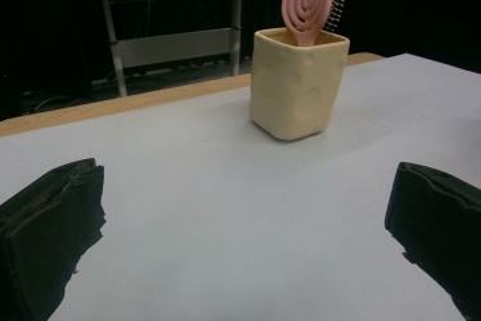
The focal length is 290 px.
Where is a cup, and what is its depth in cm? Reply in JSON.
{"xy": [297, 80], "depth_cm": 29.7}
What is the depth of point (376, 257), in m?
0.220
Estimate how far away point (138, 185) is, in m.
0.285
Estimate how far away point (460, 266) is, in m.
0.066
